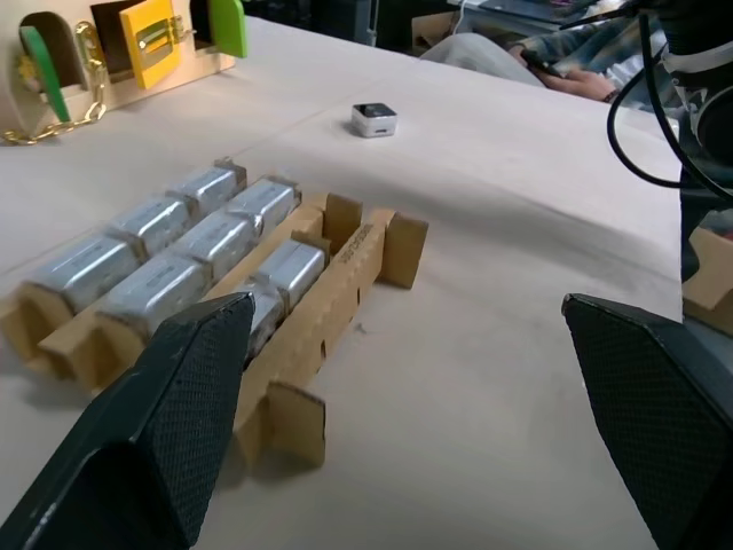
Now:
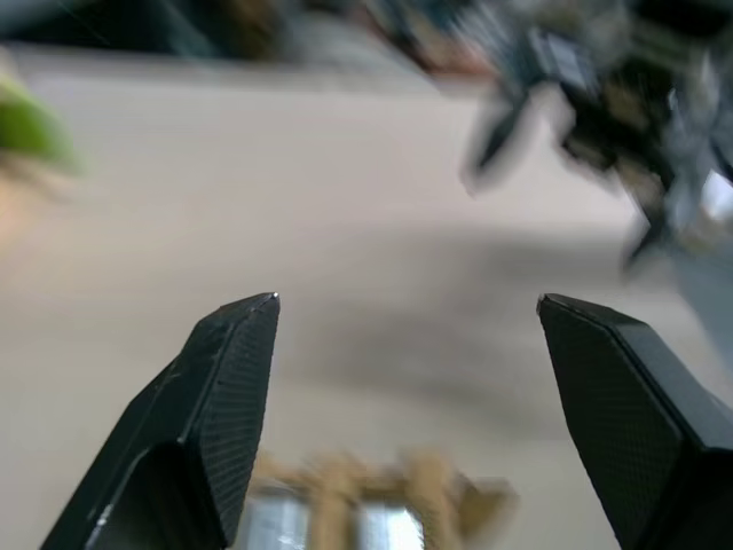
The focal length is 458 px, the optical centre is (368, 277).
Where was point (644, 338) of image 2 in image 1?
on the gripper
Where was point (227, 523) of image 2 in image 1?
on the gripper
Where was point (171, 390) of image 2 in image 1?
on the gripper
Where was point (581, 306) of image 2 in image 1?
on the gripper
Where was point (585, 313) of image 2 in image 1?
on the gripper
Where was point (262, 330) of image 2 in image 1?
on the gripper
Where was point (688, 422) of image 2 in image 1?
on the gripper
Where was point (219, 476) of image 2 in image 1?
on the gripper
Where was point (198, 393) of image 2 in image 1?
on the gripper
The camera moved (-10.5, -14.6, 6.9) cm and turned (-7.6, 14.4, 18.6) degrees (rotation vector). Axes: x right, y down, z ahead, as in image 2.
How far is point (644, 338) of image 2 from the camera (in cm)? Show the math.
Same point in image 1: it moves with the camera, so can't triangulate
Estimated depth ≈ 7.2 cm
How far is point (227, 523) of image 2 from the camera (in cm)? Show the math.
Same point in image 1: it moves with the camera, so can't triangulate
Estimated depth ≈ 6.8 cm
